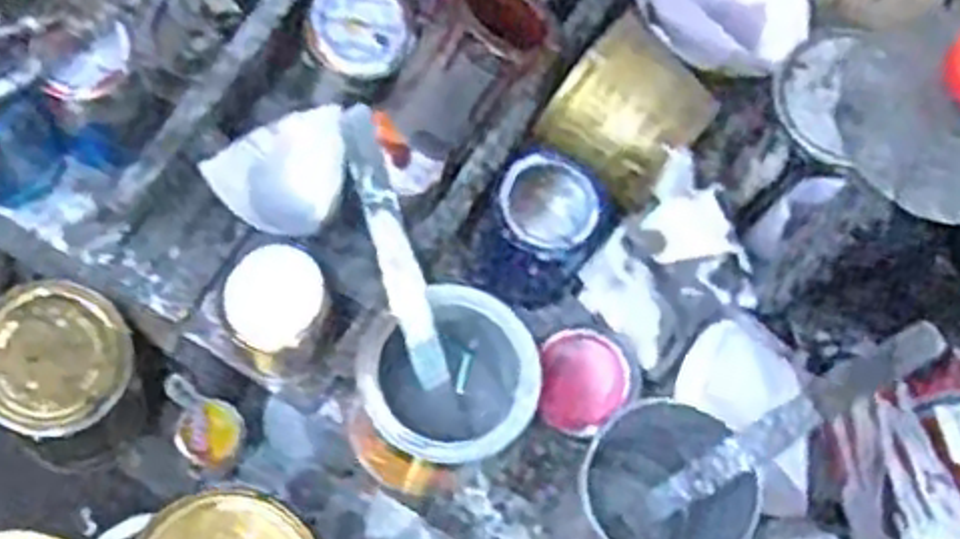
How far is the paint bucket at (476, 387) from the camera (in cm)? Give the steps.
Edges: (439, 283), (439, 489)
Actual size ≈ 13.3 cm
Apparent size = 489 - 283 = 206 px
Focal length ≈ 1150 px
Depth = focal length × actual size / apparent size = 1150 × 13.3 / 206 = 74.2 cm
